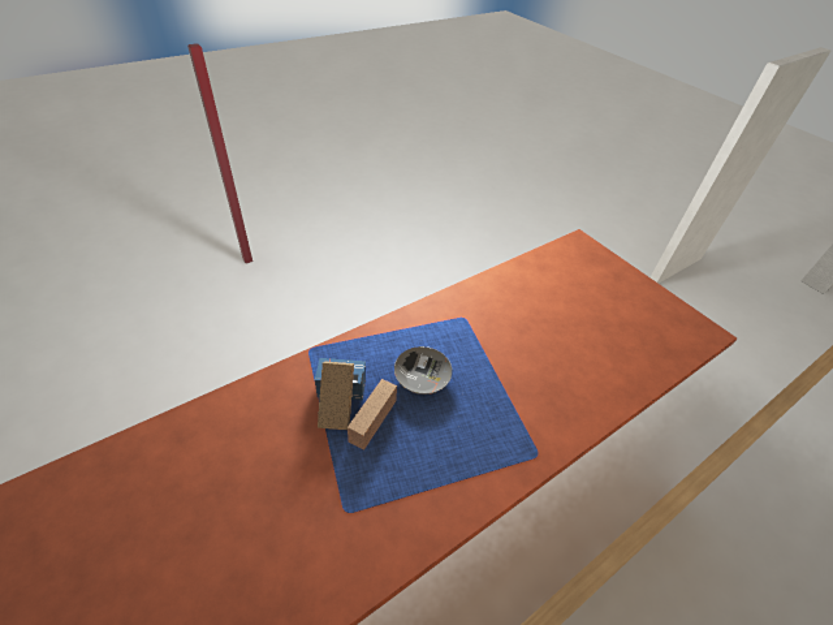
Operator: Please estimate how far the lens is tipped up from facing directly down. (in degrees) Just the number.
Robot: 44
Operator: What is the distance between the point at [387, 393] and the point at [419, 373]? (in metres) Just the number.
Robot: 0.133
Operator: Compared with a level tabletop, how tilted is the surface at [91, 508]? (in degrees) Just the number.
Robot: 0
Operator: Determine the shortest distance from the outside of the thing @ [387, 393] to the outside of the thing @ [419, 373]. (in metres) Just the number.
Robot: 0.018
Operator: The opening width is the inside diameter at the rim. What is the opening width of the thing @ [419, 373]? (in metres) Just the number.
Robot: 0.133
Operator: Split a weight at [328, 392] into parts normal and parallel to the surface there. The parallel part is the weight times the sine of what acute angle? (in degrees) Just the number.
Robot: 43
